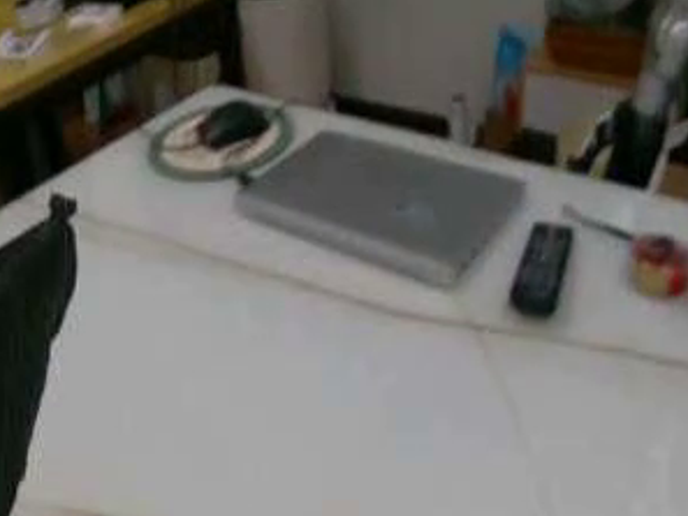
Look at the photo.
Prompt: Point (x=429, y=65) — depth? Answer in m.
Response: 2.903 metres

Prompt: In the actual world, point (x=184, y=417) is how far from point (x=105, y=376)? Answer in m.
Response: 0.106 metres

Prompt: Say the depth of point (x=538, y=440). Answer in m.
Response: 0.620 metres

Prompt: distance camera point (x=105, y=376)
Answer in m.
Response: 0.729 metres

Prompt: what is distance between point (x=538, y=440) and point (x=397, y=348)
Answer in m.
Response: 0.154 metres

